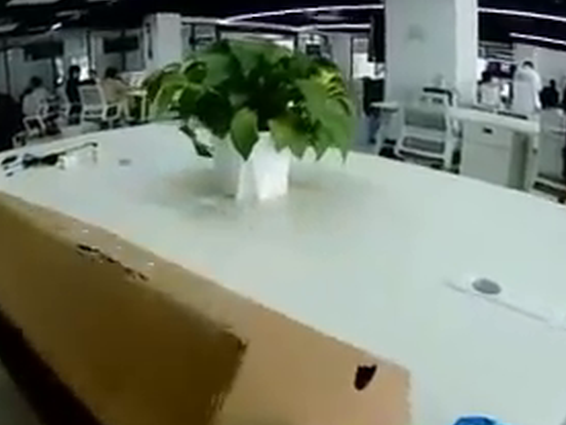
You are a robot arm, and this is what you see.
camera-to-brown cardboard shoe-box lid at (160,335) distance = 0.101 meters
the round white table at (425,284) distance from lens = 0.496 meters
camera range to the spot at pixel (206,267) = 0.521 meters
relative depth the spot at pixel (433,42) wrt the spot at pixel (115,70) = -0.898 meters
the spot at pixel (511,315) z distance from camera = 0.430 meters
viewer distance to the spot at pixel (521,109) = 4.686 meters
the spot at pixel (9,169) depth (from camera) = 1.091 meters
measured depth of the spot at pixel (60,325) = 0.127 meters
